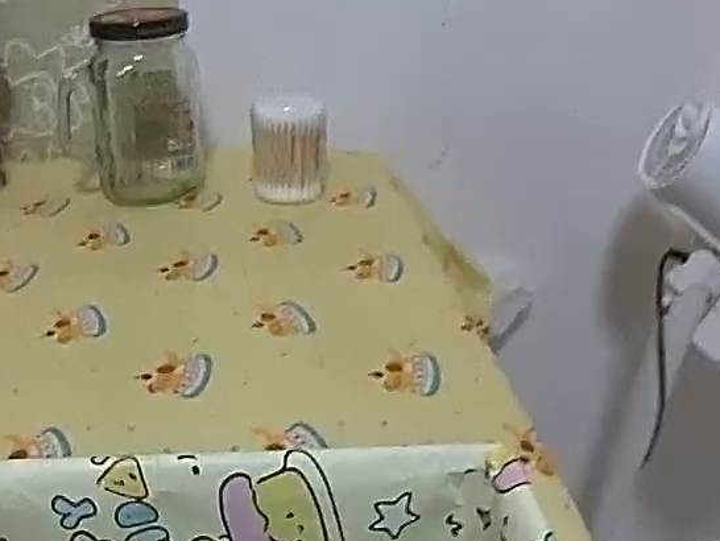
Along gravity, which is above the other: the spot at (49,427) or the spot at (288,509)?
the spot at (288,509)
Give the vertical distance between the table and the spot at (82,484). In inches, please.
3.7 inches
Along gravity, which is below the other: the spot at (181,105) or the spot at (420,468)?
the spot at (181,105)
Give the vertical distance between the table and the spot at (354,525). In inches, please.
3.1 inches
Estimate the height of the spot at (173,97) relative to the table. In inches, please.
3.2 inches
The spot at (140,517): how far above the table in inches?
3.3 inches
